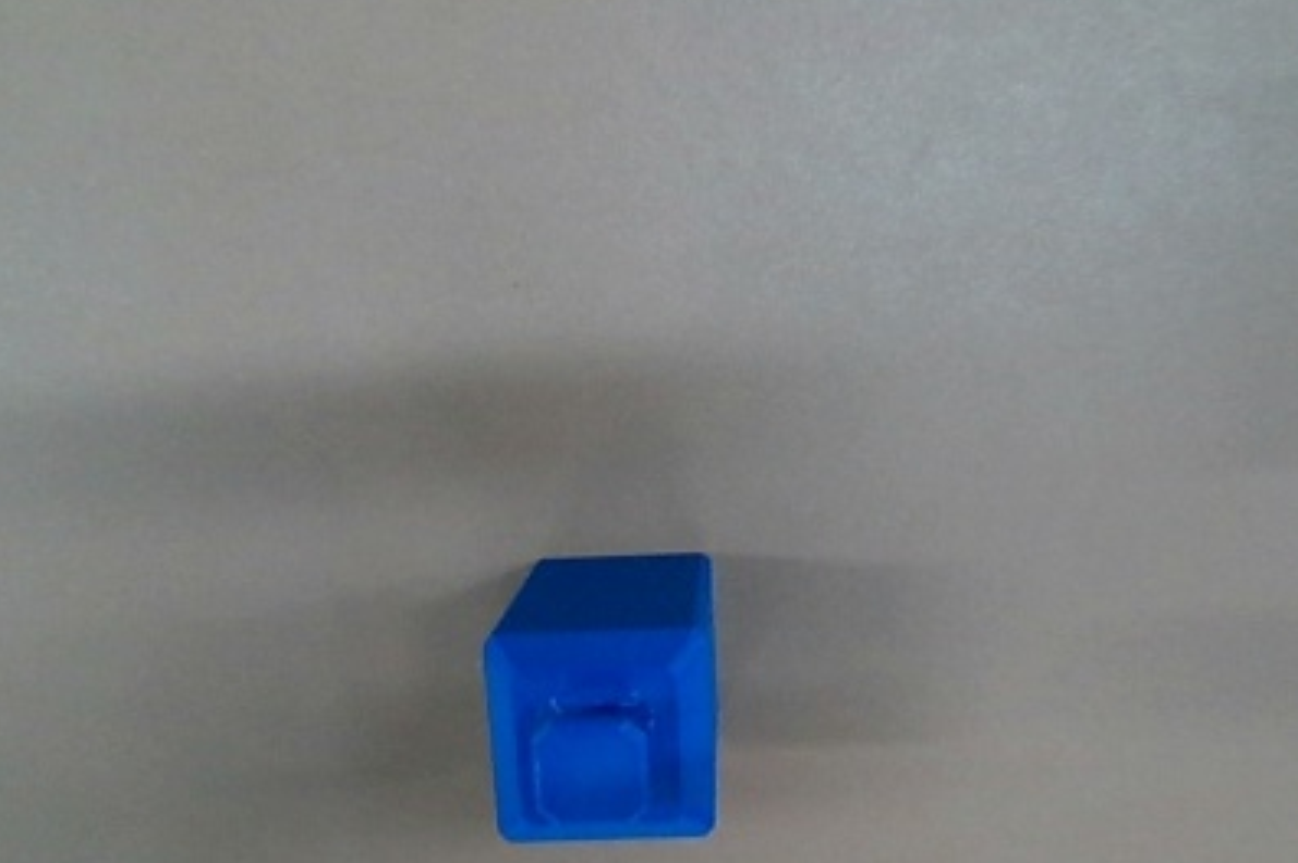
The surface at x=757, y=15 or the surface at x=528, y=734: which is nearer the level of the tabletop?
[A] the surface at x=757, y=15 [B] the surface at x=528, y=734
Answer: [A] the surface at x=757, y=15
